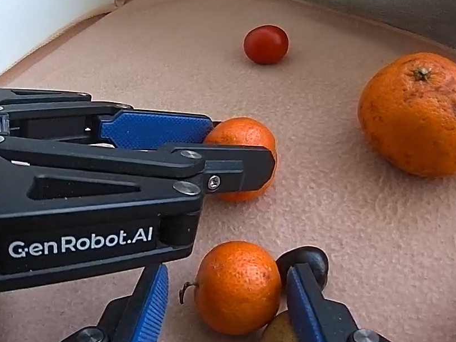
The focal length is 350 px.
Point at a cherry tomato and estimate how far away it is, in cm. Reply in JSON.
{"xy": [266, 44], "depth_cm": 23.6}
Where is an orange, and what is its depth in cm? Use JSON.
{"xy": [422, 109], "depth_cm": 13.8}
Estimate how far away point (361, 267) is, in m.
0.145
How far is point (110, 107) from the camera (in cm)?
14.7
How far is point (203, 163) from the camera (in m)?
0.106
